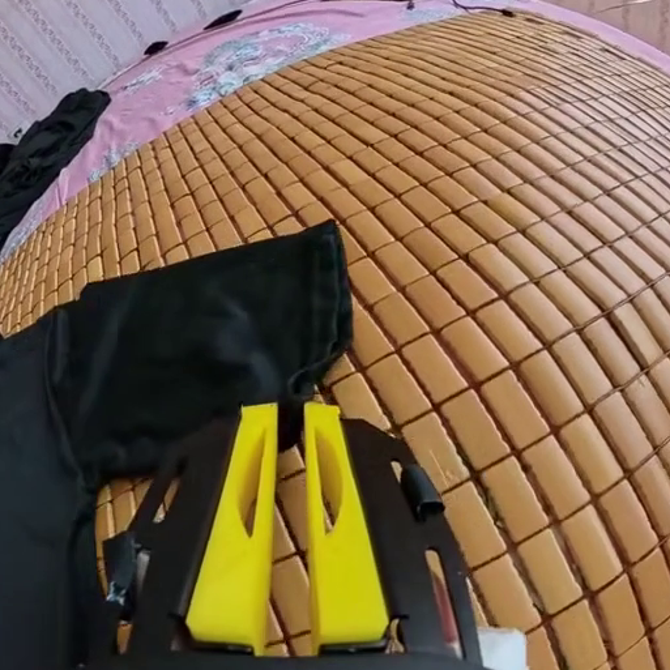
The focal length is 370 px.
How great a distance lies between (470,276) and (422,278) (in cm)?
2.8

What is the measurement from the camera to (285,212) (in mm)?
274

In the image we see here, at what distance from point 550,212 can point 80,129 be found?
2.784 feet

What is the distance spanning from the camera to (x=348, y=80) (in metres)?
0.374

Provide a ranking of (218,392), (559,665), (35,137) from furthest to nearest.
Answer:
(35,137) > (218,392) > (559,665)

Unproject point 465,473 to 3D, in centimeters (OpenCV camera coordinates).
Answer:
(6.0, 5.9, 15.3)

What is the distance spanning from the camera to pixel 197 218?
0.301 metres

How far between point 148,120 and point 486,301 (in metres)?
0.587

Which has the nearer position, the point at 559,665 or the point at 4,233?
the point at 559,665

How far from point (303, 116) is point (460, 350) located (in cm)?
29.8

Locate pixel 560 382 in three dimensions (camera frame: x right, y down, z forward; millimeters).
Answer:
(111, 18, 163)

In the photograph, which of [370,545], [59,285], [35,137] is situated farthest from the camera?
[35,137]

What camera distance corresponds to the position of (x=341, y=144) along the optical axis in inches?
12.01

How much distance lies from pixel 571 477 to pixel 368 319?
13.0cm

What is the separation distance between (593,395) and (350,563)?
155 mm

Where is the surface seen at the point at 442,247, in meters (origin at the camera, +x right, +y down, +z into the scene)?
(0.065, -0.054, 0.221)

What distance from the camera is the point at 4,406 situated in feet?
0.843

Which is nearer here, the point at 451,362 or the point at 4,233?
the point at 451,362

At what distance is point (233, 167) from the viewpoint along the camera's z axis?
33.1 centimetres

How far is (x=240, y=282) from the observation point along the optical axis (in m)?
0.240

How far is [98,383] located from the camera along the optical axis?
22.9cm

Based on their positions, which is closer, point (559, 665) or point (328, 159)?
point (559, 665)

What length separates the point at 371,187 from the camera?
265mm
